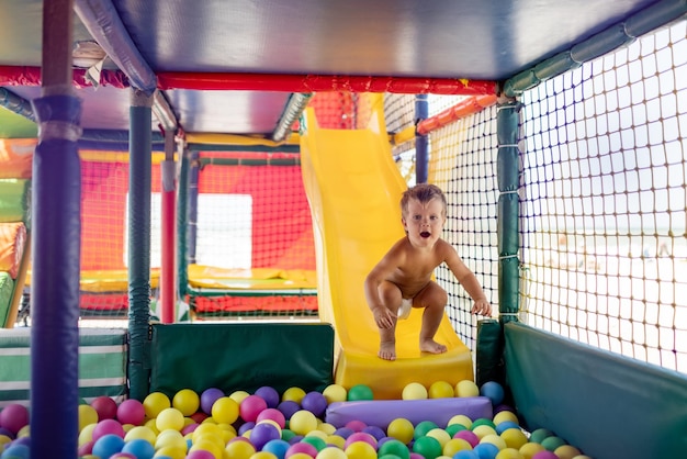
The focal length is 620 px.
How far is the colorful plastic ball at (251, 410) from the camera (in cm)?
245.1
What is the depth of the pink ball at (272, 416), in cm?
235.9
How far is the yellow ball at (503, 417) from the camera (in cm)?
245.0
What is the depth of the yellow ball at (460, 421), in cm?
242.2
